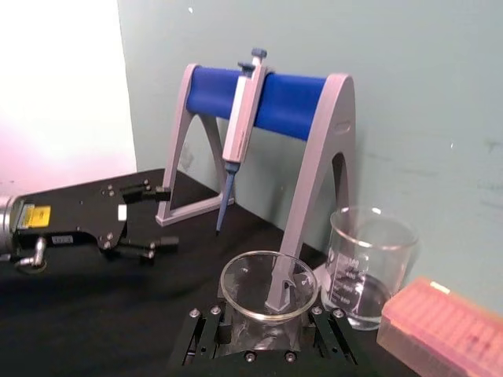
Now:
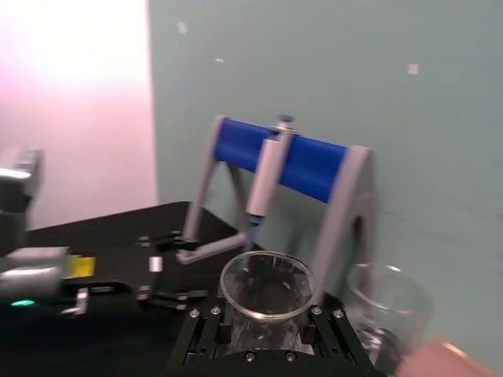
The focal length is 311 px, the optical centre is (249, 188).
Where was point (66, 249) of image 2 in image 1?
[16, 196]
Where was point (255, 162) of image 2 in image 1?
[229, 107]
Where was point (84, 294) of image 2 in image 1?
[40, 244]
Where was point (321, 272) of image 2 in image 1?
[302, 214]
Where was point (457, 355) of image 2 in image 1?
[442, 292]
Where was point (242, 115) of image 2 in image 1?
[217, 67]
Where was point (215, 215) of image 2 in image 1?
[195, 179]
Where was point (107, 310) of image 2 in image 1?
[78, 272]
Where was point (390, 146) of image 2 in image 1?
[372, 81]
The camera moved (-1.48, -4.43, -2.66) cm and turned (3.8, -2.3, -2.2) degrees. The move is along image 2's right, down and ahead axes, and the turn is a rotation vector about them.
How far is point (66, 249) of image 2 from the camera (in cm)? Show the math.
Same point in image 1: (16, 196)
Lens distortion: small
With the camera's turn undone = (16, 196) rotated by (-3.8, 2.3, 2.2) degrees = (34, 208)
Shift in y = 208 - 249 = -41 px
Pixels from centre = 208 - 188 = 20 px
Depth = (focal length × move down - pixels from centre × move ahead) / shift = (311 × (-4.43) - 20 × (-2.66)) / (-41) = (-1377.73 - (-53.2)) / (-41) = -1324.53 / (-41) = 32.3 cm
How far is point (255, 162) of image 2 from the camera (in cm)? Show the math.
Same point in image 1: (229, 107)
Lens distortion: small
With the camera's turn undone = (229, 107) rotated by (-3.8, 2.3, 2.2) degrees = (244, 128)
Shift in y = 128 - 162 = -34 px
Pixels from centre = 128 - 188 = -60 px
Depth = (focal length × move down - pixels from centre × move ahead) / shift = (311 × (-4.43) - (-60) × (-2.66)) / (-34) = (-1377.73 - 159.6) / (-34) = -1537.33 / (-34) = 45.2 cm
